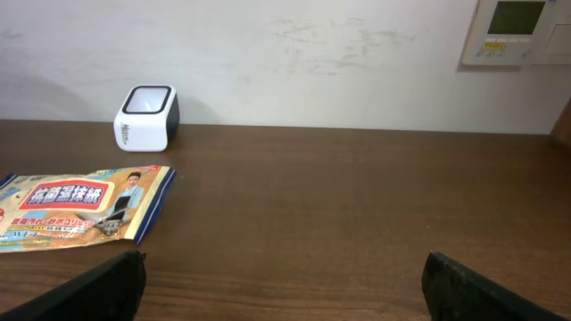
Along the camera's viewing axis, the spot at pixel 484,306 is 7 cm out.
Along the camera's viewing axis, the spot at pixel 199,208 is 38 cm out.
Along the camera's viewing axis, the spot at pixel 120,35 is 55 cm out.
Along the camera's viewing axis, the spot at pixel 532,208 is 40 cm out.
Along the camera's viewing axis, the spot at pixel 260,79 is 59 cm out.
